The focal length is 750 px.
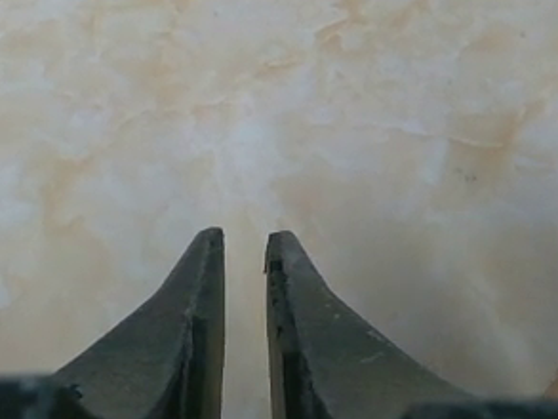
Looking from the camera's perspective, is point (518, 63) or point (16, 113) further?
point (518, 63)

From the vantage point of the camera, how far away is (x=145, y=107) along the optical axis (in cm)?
33.9

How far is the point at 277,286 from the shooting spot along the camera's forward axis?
117mm

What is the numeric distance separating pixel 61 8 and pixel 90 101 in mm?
54

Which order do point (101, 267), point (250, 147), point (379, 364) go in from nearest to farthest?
point (379, 364)
point (101, 267)
point (250, 147)

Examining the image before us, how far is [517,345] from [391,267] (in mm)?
61

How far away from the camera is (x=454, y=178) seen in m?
0.344

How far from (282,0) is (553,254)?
6.92 inches

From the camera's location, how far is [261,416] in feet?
0.977

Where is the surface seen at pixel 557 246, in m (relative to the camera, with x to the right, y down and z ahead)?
(0.124, 0.016, 0.339)

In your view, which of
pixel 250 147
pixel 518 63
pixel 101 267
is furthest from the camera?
pixel 518 63

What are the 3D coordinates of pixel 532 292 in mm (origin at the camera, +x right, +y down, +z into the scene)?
(109, 35, 329)

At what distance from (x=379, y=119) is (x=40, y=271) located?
16.7 centimetres

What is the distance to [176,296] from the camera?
110 millimetres

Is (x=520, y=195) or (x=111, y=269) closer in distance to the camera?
(x=111, y=269)

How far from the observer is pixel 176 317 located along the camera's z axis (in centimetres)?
10.0

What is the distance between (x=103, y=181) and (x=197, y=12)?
99 mm

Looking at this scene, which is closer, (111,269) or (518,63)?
(111,269)

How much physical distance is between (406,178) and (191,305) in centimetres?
24.9

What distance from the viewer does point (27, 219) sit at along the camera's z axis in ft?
1.031

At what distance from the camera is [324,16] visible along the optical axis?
0.368 metres

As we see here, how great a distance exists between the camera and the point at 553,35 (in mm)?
380

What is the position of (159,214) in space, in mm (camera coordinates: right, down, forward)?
(-52, 2, 322)
